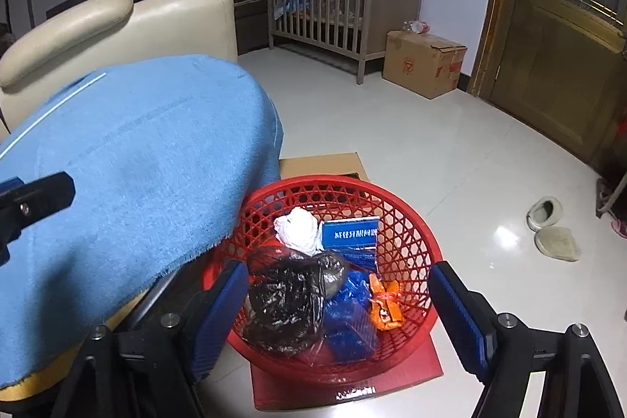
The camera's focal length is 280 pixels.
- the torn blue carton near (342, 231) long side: 7 centimetres
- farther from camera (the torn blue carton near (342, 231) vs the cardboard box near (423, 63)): the cardboard box
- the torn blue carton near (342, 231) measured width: 4 centimetres
